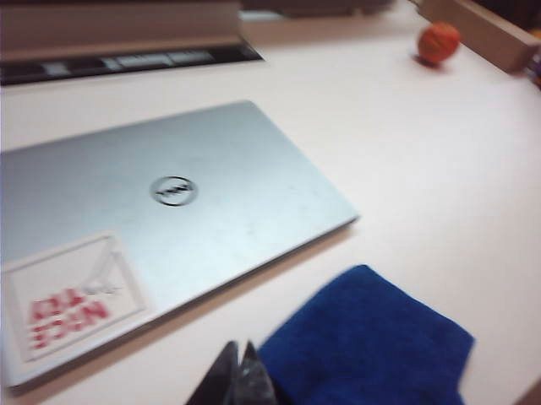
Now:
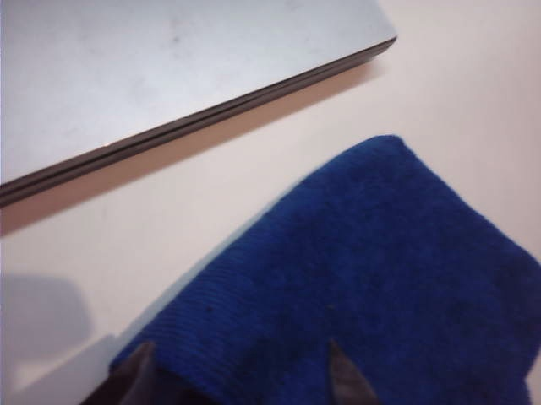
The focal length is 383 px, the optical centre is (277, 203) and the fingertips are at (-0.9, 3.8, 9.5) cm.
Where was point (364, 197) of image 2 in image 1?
[350, 297]
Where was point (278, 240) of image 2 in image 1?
[306, 319]
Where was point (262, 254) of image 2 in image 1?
[299, 325]
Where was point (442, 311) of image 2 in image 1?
[401, 355]
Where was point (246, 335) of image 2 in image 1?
[293, 359]
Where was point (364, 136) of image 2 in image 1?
[348, 266]
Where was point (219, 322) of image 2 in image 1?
[281, 352]
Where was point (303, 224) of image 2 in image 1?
[319, 311]
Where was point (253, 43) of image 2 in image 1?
[286, 228]
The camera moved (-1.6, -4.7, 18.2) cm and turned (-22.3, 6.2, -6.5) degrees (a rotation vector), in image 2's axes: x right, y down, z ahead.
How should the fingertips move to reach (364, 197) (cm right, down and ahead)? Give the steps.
Match in image 1: (350, 297)
Lens distortion: small
Corrected for the turn = (350, 297) rotated by (22.3, -6.2, 6.5) degrees = (304, 151)
Parallax in x = 304 - 364 = -60 px
Pixels from centre = 304 - 277 = 27 px
Depth = (focal length · move right - pixels from centre · move ahead) / parallax = (383 · (-1.6) - 27 · 18.2) / (-60) = (-612.8 - 491.4) / (-60) = -1104.2 / (-60) = 18.4 cm
Right of the camera = (x - centre x) · depth / focal length = (364 - 277) · 18.4 / 383 = 4.2 cm
Down from the camera = (y - centre y) · depth / focal length = (197 - 203) · 18.4 / 383 = -0.3 cm
Offset = (right, down, depth) - fingertips = (4.2, -0.3, 18.4) - (-0.9, 3.8, 9.5) = (5.1, -4.1, 8.9) cm
Would closing now pinch that exact spot? no
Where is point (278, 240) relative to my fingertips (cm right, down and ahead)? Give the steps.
Match in image 1: (306, 319)
Lens distortion: small
Corrected for the turn = (306, 319) rotated by (22.3, -6.2, 6.5) degrees = (259, 167)
Parallax in y = 167 - 240 = -73 px
Pixels from centre = 167 - 203 = -36 px
Depth = (focal length · move down - pixels from centre · move ahead) / parallax = (383 · (-4.7) - (-36) · 18.2) / (-73) = (-1800.1 - (-655.2)) / (-73) = -1144.9 / (-73) = 15.7 cm
Right of the camera = (x - centre x) · depth / focal length = (278 - 277) · 15.7 / 383 = 0.0 cm
Down from the camera = (y - centre y) · depth / focal length = (240 - 203) · 15.7 / 383 = 1.5 cm
Offset = (right, down, depth) - fingertips = (0.0, 1.5, 15.7) - (-0.9, 3.8, 9.5) = (0.9, -2.3, 6.2) cm
Would closing now pinch that exact spot? no
